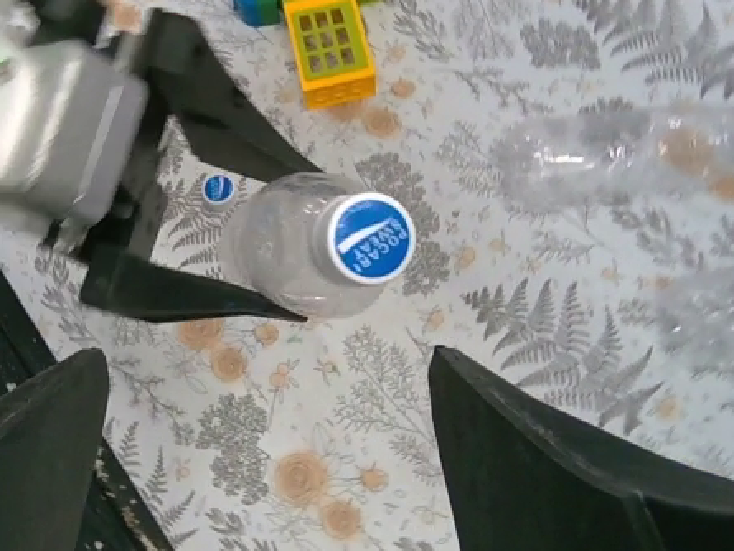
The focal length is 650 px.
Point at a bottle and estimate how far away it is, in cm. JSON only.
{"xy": [319, 244], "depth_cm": 20.7}
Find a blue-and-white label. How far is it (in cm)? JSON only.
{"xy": [375, 230], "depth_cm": 20.0}
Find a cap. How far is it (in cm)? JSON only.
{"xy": [216, 188], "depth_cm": 55.9}
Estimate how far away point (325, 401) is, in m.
0.508
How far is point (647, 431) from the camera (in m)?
0.472
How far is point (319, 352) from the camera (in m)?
0.520
